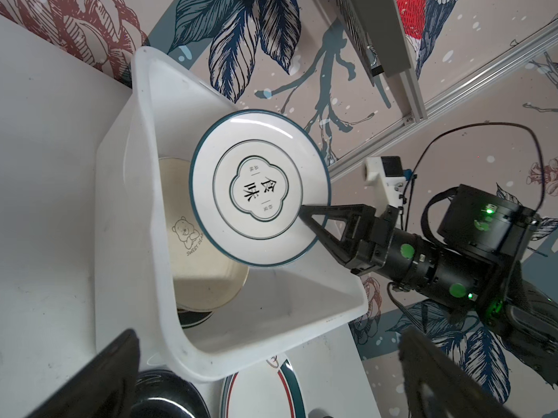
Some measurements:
Right now, the black plate at x=168, y=405 is 0.257 metres from the gripper tips.
